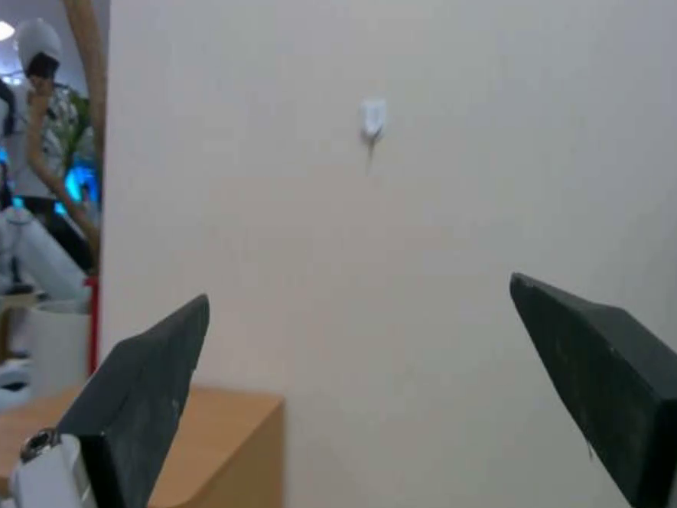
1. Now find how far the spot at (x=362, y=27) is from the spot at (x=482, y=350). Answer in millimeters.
approximately 494 mm
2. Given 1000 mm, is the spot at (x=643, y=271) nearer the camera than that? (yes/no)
yes
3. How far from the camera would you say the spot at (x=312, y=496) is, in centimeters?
approximately 73.0 cm
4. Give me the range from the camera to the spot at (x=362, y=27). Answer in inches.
approximately 27.2 in
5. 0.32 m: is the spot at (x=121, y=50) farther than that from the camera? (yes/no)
yes
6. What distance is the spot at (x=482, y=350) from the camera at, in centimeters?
approximately 67.0 cm
